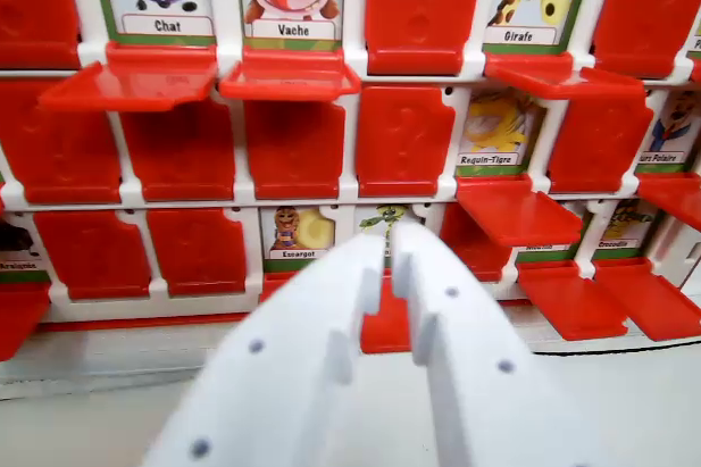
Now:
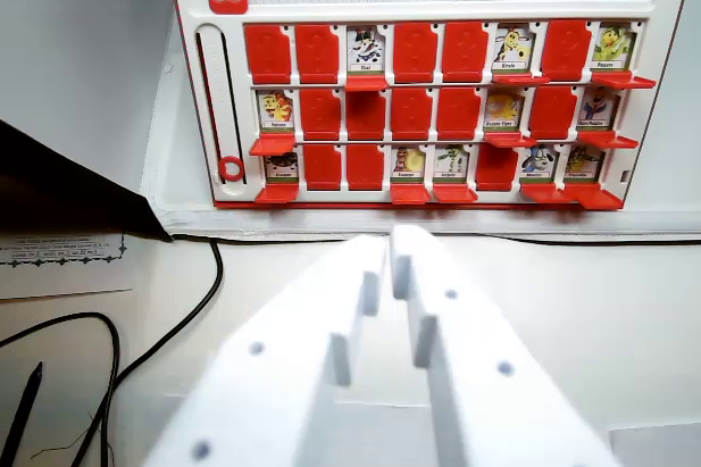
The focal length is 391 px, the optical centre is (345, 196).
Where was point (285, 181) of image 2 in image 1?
[23, 280]
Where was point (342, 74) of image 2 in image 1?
[94, 44]
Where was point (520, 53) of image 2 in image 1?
[549, 9]
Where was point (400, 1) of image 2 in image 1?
out of view
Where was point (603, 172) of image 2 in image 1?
[662, 243]
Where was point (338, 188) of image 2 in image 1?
[144, 293]
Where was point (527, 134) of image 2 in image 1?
[544, 186]
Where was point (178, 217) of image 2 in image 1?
out of view
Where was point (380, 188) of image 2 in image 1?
[240, 288]
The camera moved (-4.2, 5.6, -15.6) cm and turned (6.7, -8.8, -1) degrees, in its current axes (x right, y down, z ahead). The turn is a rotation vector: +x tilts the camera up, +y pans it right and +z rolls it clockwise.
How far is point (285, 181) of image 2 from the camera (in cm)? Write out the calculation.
In image 1: (23, 280)
Lens distortion: small
Corrected for the turn = (23, 280) rotated by (-6.7, 8.8, 1) degrees = (104, 313)
Parallax in x = 104 - 285 = -181 px
Pixels from centre = 104 - 345 = -241 px
Depth = (focal length × move right - pixels from centre × move ahead) / parallax = (391 × (-4.2) - (-241) × (-15.6)) / (-181) = (-1642.2 - 3759.6) / (-181) = -5401.8 / (-181) = 29.8 cm
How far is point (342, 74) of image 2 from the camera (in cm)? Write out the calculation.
In image 1: (94, 44)
Lens distortion: small
Corrected for the turn = (94, 44) rotated by (-6.7, 8.8, 1) degrees = (181, 101)
Parallax in x = 181 - 342 = -161 px
Pixels from centre = 181 - 345 = -164 px
Depth = (focal length × move right - pixels from centre × move ahead) / parallax = (391 × (-4.2) - (-164) × (-15.6)) / (-161) = (-1642.2 - 2558.4) / (-161) = -4200.6 / (-161) = 26.1 cm
